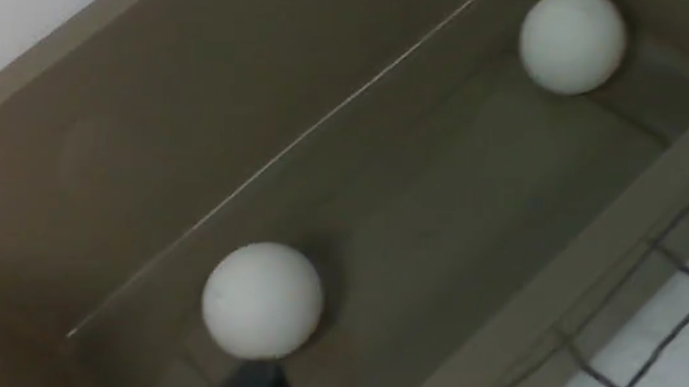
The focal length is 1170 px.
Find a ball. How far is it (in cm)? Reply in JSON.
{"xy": [264, 302], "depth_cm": 39.3}
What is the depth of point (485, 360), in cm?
29.6
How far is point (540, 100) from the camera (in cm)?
46.9
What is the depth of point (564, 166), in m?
0.442
